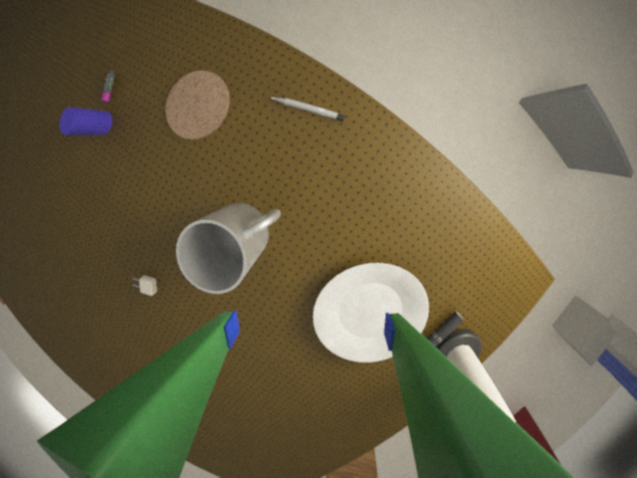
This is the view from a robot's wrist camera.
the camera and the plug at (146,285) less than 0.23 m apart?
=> nope
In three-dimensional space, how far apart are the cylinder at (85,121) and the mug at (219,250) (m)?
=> about 0.287 m
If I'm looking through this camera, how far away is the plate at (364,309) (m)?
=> about 0.400 m
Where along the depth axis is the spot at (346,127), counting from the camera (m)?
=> about 0.335 m
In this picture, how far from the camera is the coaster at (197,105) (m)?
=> about 0.328 m
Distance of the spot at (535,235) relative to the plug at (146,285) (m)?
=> about 1.737 m
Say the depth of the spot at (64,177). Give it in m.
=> about 0.365 m
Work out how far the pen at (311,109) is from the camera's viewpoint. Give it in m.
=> about 0.323 m
